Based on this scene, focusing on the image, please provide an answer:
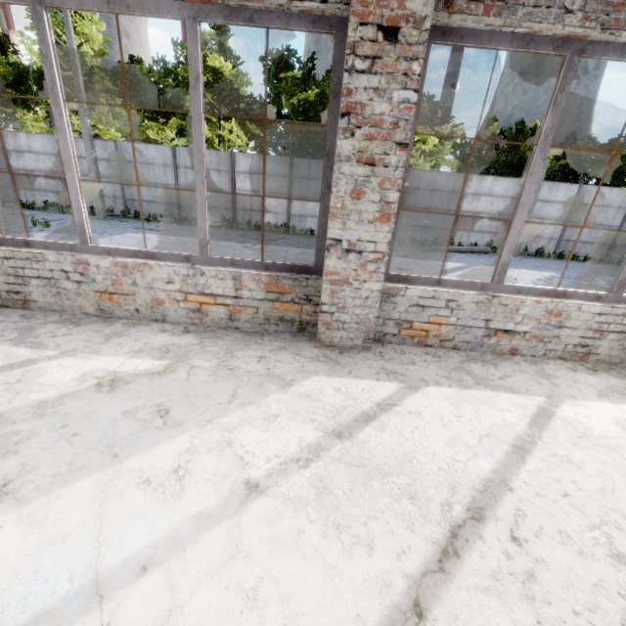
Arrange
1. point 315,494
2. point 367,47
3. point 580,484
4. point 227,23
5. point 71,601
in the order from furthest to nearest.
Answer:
point 227,23 → point 367,47 → point 580,484 → point 315,494 → point 71,601

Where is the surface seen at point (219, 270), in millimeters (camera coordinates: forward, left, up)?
(3332, 994, 453)

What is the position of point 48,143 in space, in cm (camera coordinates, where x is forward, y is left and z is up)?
(1628, 1376, 883)

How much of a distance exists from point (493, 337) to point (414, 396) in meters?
1.46

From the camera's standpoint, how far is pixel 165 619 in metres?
1.26

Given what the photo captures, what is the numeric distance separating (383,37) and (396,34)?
0.09 metres

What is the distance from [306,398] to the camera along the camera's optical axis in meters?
2.59

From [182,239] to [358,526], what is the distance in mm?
13737

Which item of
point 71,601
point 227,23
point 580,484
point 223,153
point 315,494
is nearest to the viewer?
point 71,601

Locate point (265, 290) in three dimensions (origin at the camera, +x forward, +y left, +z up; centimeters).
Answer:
(340, 52, 24)

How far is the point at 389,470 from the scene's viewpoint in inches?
79.0

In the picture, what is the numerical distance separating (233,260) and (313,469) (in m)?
2.28

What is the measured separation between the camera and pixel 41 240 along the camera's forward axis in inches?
134

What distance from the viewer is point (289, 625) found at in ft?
4.18

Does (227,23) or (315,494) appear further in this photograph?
(227,23)

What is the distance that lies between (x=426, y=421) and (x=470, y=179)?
17.4 meters

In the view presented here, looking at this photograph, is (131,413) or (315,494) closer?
(315,494)

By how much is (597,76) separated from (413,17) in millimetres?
104547

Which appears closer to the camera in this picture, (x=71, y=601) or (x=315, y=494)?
(x=71, y=601)

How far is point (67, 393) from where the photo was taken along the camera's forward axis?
2.40 metres

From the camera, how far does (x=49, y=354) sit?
2848mm

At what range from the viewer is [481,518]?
176 cm

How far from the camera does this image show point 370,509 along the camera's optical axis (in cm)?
176
